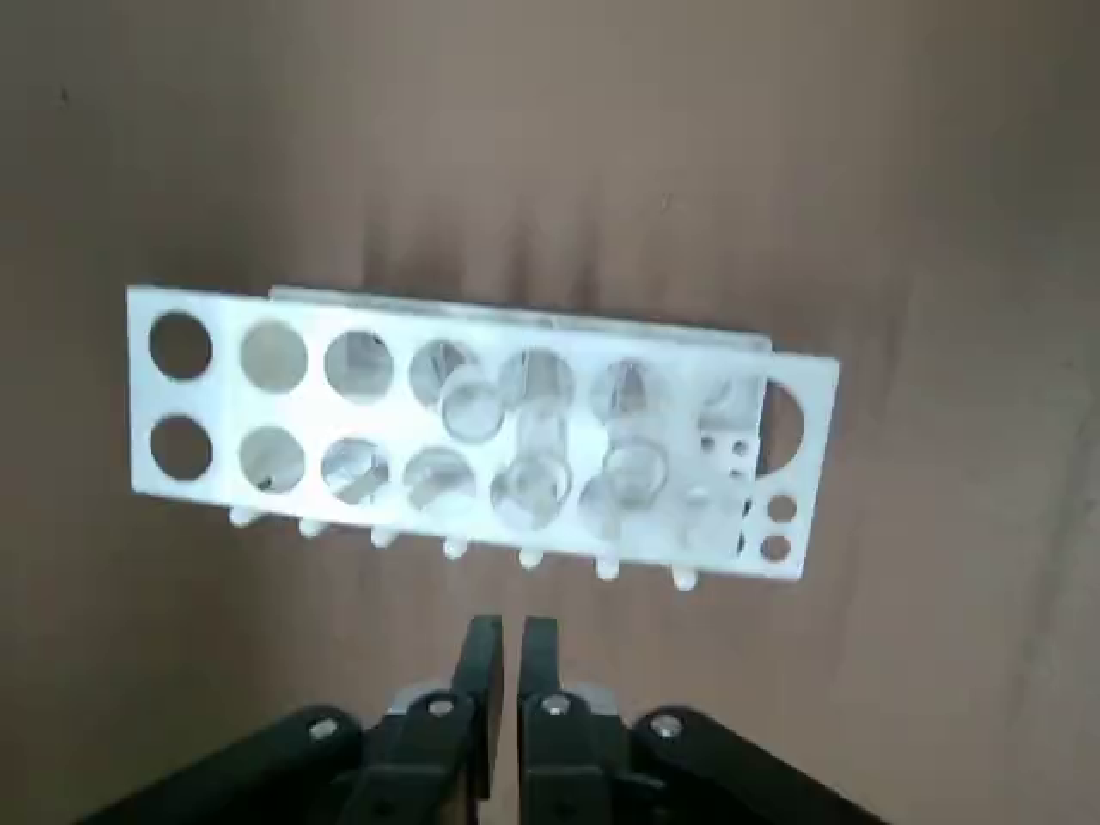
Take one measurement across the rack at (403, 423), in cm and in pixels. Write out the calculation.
Physical span ~ 21.8 cm
Edge pixels: (130, 400), (819, 471)
Span in the image = sqrt((819 - 130)**2 + (471 - 400)**2) = 693 px
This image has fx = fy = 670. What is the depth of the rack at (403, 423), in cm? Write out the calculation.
Distance from the camera = focal length * physical span / span in the image = 670 * 21.8 / 693 = 21.1 cm
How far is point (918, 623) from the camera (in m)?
0.301
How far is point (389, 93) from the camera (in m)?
0.282
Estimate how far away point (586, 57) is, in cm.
27.1
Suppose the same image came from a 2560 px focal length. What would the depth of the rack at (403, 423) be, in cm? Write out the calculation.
Distance from the camera = focal length * physical span / span in the image = 2560 * 21.8 / 693 = 80.5 cm
